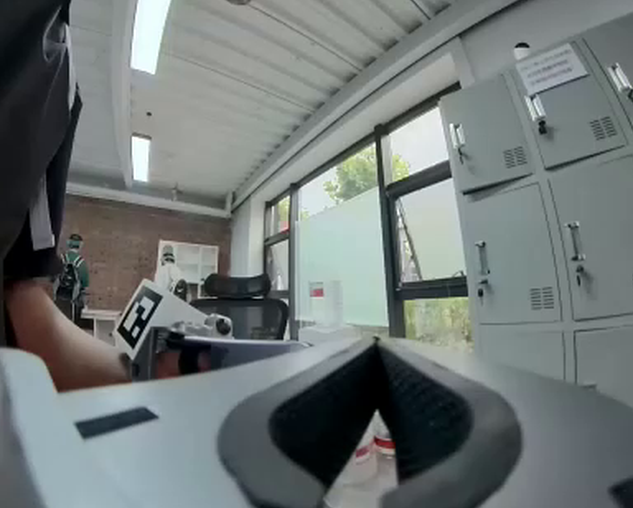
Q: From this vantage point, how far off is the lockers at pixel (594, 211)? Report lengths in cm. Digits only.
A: 39.5
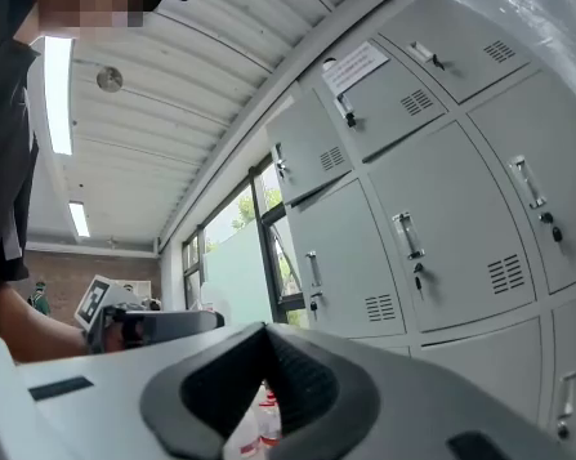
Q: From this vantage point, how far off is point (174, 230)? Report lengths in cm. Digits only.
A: 345.3
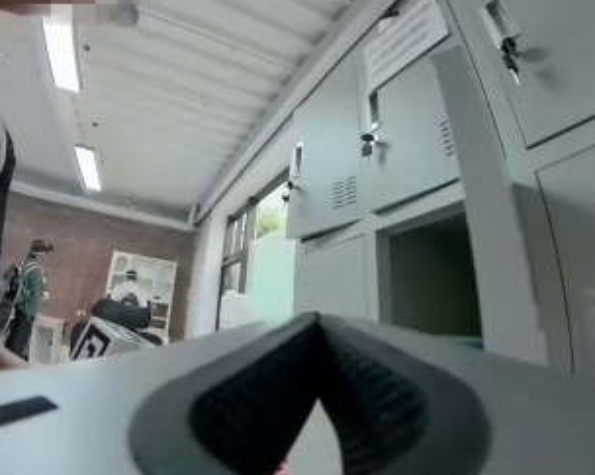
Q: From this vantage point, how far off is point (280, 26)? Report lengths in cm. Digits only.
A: 164.5
